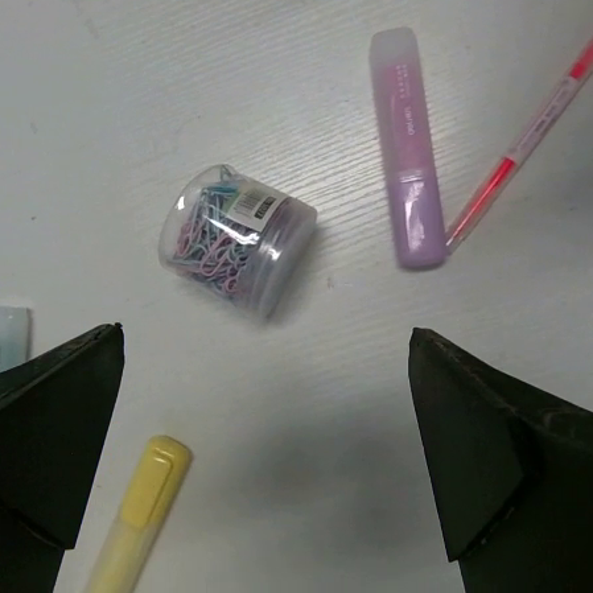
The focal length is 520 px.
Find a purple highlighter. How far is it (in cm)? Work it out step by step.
Location: (408, 147)
Edge pixels: (388, 31), (425, 270)
Size in pixels = √((425 − 388)² + (270 − 31)²) = 242 px
Physical size ≈ 12.0 cm
Distance = focal length × physical size / size in pixels = 520 × 12.0 / 242 = 25.8 cm
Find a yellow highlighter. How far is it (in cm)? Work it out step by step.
Location: (141, 514)
Edge pixels: (119, 511), (160, 529)
Size in pixels = √((160 − 119)² + (529 − 511)²) = 45 px
Physical size ≈ 2.4 cm
Distance = focal length × physical size / size in pixels = 520 × 2.4 / 45 = 27.7 cm
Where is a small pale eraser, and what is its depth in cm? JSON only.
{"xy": [7, 337], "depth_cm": 28.4}
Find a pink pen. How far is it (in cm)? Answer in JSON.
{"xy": [542, 115], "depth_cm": 25.3}
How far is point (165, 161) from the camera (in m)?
0.283
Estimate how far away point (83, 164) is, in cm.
29.0
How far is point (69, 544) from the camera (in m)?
0.115
